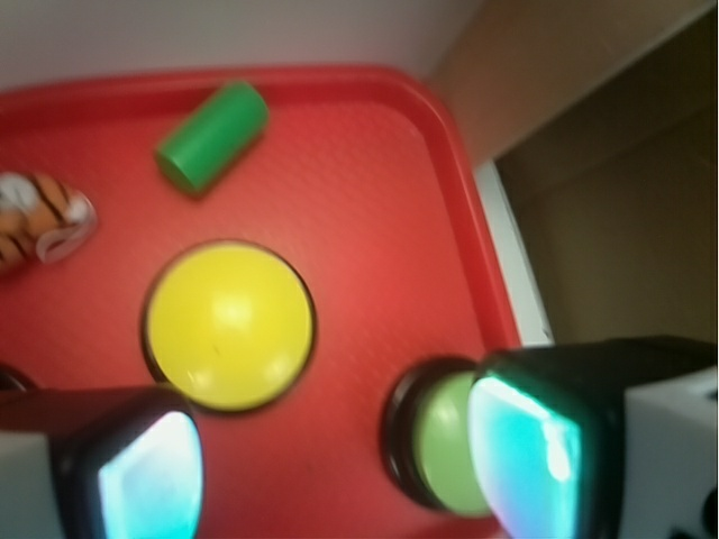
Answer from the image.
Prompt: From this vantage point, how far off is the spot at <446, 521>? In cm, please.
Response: 20.4cm

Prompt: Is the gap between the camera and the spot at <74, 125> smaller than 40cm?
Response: yep

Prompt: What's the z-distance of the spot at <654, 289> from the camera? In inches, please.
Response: 8.0in

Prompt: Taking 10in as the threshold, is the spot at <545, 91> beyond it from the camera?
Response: nope

